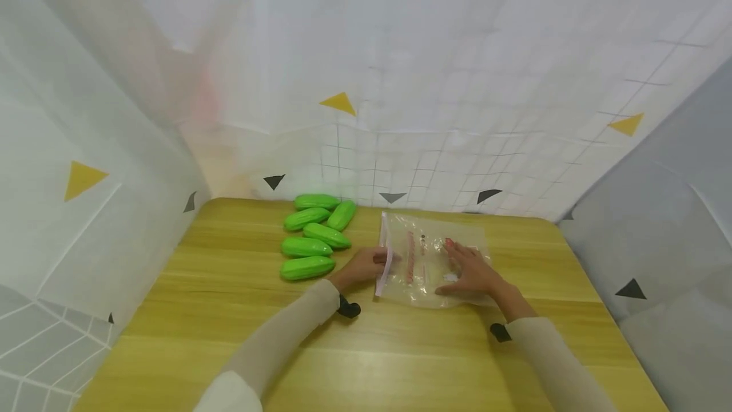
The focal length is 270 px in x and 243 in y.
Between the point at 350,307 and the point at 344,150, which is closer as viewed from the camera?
the point at 350,307

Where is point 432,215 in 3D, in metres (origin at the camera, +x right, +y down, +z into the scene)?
(0.224, 0.026, 0.822)

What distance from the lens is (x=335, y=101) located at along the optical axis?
52.2cm

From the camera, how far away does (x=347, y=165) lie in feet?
2.178

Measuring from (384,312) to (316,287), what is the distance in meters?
0.179

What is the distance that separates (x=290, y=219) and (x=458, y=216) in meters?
0.498

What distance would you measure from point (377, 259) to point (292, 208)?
31.7cm

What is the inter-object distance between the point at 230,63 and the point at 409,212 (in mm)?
590

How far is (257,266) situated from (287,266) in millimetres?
87

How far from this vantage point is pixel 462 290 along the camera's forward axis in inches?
22.93

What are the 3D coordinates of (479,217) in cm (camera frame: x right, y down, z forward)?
(37.0, 3.3, 83.0)

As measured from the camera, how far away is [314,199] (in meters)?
0.756

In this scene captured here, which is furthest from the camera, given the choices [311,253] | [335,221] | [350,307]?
[335,221]

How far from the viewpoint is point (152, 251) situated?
0.575 m

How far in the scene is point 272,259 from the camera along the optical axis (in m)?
0.652

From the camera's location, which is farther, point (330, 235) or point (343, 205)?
point (343, 205)

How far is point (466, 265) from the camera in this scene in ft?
1.992

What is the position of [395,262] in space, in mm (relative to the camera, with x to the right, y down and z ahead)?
(88, 143, 640)

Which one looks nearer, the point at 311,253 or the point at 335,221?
the point at 311,253

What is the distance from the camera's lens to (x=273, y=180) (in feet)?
2.412

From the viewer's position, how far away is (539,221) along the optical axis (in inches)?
31.65

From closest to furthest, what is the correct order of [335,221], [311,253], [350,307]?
1. [350,307]
2. [311,253]
3. [335,221]

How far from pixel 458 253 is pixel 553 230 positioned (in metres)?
0.340
